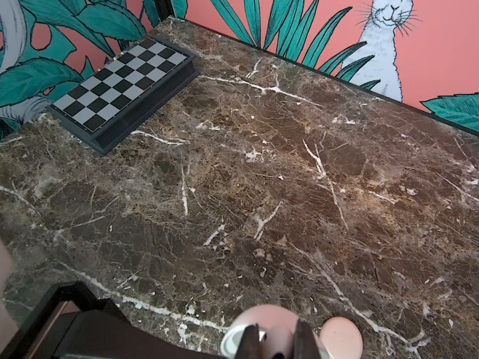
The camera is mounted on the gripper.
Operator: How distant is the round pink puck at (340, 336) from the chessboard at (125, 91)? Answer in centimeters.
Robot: About 50 centimeters, straight-line.
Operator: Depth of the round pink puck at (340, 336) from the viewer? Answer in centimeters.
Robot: About 30 centimeters.
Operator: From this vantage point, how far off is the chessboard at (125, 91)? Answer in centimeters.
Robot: The camera is 48 centimeters from the chessboard at (125, 91).
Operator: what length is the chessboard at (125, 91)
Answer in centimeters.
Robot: 25 centimeters.
